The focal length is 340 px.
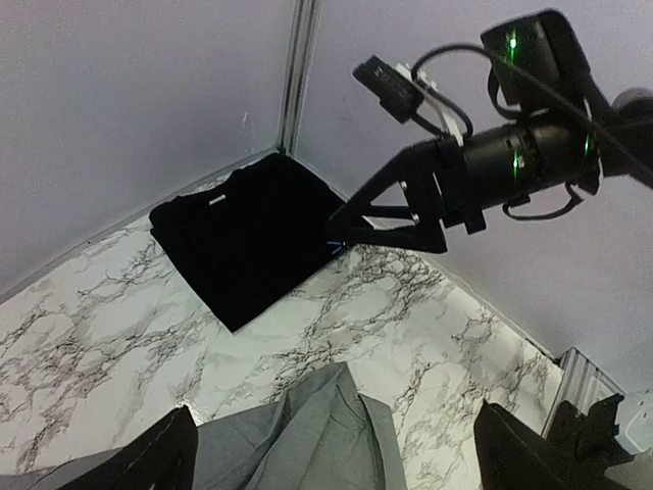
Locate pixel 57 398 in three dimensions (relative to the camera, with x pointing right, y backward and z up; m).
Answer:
(-0.348, -0.311, -0.185)

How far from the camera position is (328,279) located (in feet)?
1.698

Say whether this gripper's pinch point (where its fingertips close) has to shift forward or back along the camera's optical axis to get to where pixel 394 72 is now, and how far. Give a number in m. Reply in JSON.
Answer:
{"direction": "forward", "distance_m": 0.130}

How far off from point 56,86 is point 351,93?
1.580 ft

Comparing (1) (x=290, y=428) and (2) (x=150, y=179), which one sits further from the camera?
(2) (x=150, y=179)

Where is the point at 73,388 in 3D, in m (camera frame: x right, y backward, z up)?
(-0.328, -0.327, -0.172)

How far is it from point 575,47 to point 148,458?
287 millimetres

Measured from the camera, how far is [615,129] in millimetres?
154

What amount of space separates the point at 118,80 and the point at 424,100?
0.414m

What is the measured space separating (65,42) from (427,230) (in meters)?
0.461

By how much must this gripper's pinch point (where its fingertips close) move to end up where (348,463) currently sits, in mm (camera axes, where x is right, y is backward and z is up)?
(17, -251, -190)

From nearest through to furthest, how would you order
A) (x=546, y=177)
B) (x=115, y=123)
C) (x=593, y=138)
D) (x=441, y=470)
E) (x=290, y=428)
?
(x=593, y=138) < (x=546, y=177) < (x=290, y=428) < (x=441, y=470) < (x=115, y=123)

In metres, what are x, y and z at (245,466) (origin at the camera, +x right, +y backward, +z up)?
(-0.093, -0.309, -0.227)

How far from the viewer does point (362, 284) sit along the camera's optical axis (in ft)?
1.713

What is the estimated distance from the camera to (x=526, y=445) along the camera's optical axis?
0.211 ft

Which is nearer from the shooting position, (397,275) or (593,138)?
(593,138)

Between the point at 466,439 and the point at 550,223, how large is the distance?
33.2 centimetres

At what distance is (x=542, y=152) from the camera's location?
0.198m

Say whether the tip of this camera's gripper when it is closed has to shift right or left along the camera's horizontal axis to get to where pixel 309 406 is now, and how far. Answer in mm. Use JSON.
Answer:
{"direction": "left", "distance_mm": 26}

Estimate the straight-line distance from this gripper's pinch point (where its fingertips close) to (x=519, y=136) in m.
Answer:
0.216

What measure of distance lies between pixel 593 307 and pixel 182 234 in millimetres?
671

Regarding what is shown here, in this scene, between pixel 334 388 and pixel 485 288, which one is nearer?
pixel 334 388

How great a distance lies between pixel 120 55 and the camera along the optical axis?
13.89 inches

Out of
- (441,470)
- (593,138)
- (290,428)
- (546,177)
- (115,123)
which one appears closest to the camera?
(593,138)

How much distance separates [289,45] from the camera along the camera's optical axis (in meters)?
0.572

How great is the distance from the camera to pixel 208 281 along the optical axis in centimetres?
46.2

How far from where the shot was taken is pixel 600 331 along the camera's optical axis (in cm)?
45.4
